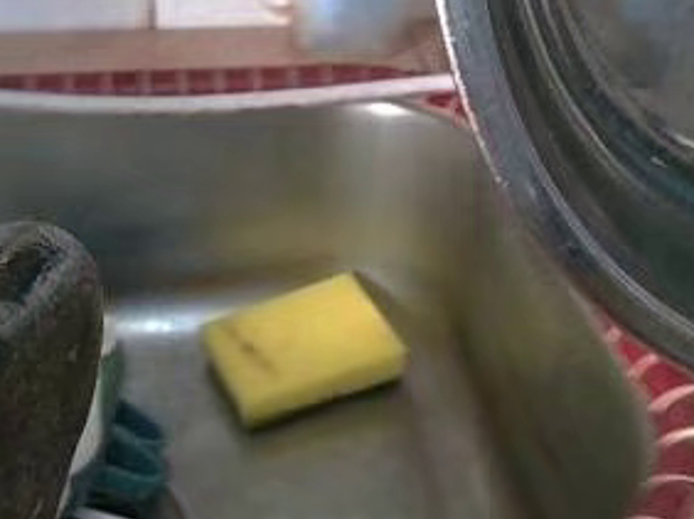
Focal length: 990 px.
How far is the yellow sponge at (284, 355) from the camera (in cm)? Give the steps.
Actual size ≈ 9.4 cm
Edge pixels: (222, 378), (384, 321)
Size in the image = √((384 - 222)² + (378 - 321)²) = 172 px
Distance = focal length × actual size / size in the image = 990 × 9.4 / 172 = 54.1 cm
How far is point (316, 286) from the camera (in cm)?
56.8
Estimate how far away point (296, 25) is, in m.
0.545
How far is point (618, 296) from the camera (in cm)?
13.4
